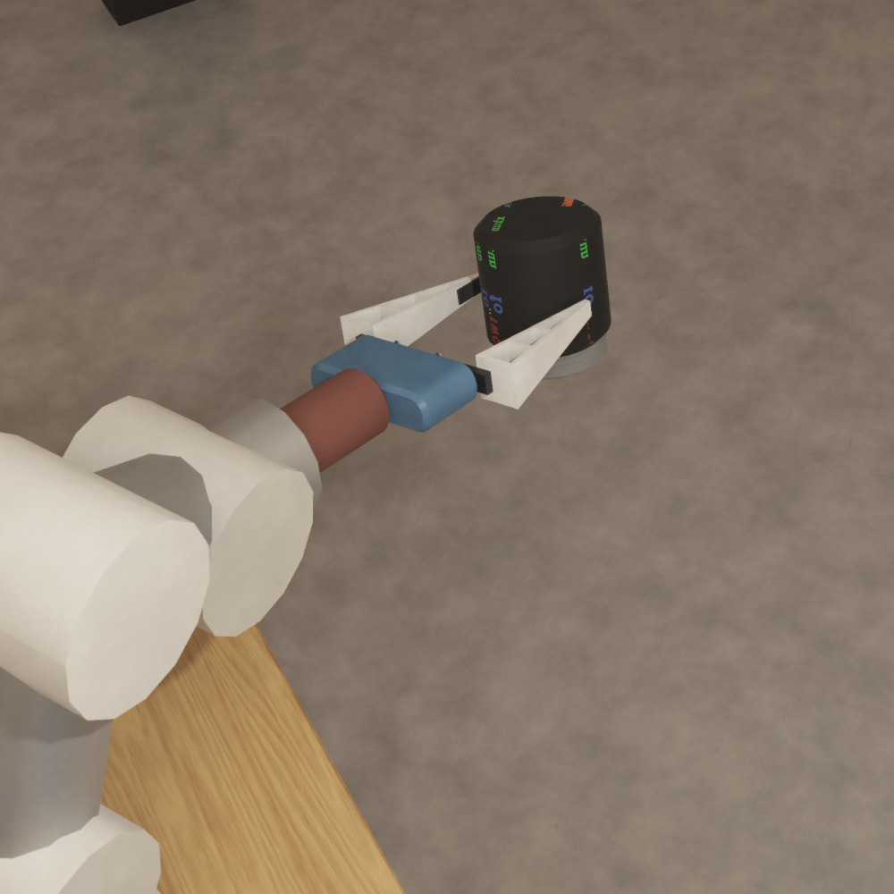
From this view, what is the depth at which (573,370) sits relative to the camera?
1199 millimetres

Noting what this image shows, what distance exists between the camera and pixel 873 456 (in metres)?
2.320

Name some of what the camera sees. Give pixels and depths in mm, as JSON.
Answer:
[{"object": "jar", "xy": [544, 274], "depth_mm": 1159}]

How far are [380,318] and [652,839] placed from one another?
0.974m

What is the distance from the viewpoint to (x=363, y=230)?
2.653m

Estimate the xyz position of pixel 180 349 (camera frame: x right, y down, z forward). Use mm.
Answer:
(-357, -131, 2519)

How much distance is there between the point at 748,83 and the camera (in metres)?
2.816

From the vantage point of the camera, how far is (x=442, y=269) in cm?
259.0

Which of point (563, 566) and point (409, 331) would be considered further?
point (563, 566)

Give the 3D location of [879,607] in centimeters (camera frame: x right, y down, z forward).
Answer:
(49.8, 18.5, 216.9)

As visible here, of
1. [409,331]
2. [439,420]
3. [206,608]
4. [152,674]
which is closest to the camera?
[152,674]

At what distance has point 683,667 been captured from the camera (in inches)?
83.91

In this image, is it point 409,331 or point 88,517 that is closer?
point 88,517

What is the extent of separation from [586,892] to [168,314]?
1.031 meters

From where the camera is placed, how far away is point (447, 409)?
42.87 inches

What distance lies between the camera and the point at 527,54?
2.897 metres

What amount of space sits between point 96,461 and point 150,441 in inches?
1.18

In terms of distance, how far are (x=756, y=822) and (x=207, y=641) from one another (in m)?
0.993
